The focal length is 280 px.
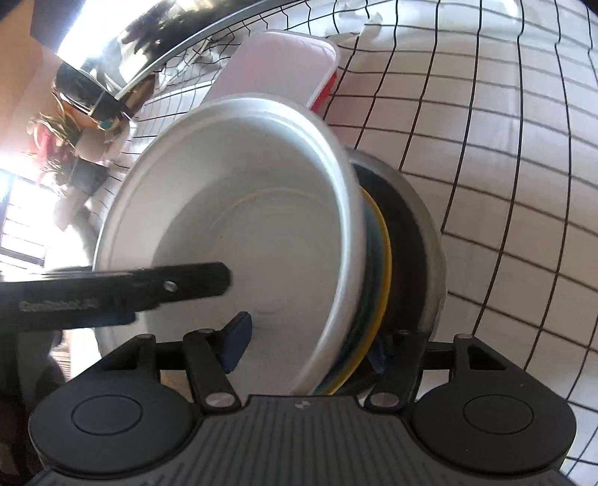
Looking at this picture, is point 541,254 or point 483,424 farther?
point 541,254

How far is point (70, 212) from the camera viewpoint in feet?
2.211

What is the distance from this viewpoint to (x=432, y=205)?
0.189 m

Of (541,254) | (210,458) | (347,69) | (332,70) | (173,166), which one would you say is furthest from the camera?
(347,69)

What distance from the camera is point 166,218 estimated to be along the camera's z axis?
13.3cm

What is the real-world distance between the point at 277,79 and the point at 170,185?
17.0 cm

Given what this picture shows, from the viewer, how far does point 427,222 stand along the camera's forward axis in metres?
0.132

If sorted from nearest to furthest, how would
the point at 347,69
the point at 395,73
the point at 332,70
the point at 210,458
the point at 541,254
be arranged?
the point at 210,458 → the point at 541,254 → the point at 332,70 → the point at 395,73 → the point at 347,69

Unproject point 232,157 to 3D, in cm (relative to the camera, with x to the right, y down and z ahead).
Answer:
(-3.2, -4.3, 11.8)

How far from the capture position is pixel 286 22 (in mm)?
321

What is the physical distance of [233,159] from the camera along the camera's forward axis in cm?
11.8

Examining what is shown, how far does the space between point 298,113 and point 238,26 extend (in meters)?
0.480

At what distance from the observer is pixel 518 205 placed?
0.502 feet

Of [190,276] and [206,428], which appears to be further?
[190,276]

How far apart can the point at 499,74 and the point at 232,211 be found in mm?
269

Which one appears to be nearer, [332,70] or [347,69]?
[332,70]

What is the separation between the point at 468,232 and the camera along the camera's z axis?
0.562ft

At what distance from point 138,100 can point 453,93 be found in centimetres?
90.2

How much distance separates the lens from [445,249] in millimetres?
178

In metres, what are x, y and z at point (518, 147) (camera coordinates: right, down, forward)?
(0.170, -0.082, 0.157)

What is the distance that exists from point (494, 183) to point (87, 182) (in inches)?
36.77

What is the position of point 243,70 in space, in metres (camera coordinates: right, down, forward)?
(-0.060, -0.184, 0.234)

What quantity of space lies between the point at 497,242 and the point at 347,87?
0.705ft
